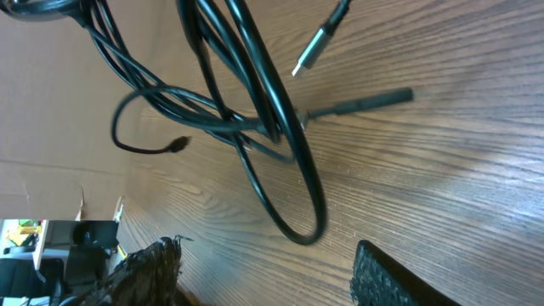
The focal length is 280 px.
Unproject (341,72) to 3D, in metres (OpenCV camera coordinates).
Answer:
(0.089, -0.099, 0.345)

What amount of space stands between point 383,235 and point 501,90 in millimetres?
164

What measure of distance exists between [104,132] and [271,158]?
2.169ft

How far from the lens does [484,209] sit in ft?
0.728

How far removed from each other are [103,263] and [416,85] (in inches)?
167.82

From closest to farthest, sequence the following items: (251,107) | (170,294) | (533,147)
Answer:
(170,294) → (533,147) → (251,107)

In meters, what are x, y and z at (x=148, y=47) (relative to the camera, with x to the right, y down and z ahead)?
(-0.394, -0.338, 0.887)

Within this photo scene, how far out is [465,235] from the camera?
22.8cm

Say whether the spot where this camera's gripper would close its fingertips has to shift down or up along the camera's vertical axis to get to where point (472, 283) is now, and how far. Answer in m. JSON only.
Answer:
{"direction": "down", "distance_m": 0.072}

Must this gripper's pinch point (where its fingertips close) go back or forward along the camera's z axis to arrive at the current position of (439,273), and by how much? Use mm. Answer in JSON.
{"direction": "forward", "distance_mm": 142}

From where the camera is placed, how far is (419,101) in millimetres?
271

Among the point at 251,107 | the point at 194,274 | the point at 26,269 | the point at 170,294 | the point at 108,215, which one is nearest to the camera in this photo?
the point at 170,294

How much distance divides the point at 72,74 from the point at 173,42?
29.6 cm

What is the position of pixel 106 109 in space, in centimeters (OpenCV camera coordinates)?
(-49.5, -12.8, 83.0)

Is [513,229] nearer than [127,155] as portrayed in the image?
Yes

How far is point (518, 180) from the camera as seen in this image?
0.209m

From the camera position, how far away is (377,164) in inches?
11.51

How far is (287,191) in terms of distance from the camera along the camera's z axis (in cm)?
37.8

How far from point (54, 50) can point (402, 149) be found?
885 millimetres

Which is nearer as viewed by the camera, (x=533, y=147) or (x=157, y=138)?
(x=533, y=147)

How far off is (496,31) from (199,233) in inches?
20.04

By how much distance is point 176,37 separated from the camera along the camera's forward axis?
2.526ft

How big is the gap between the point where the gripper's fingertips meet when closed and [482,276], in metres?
0.218

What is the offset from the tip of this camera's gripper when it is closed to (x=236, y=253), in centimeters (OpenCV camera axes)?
(-5.2, 12.7, 34.1)

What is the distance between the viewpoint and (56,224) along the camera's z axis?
3314 millimetres

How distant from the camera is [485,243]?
8.57 inches

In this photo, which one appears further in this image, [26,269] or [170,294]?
[26,269]
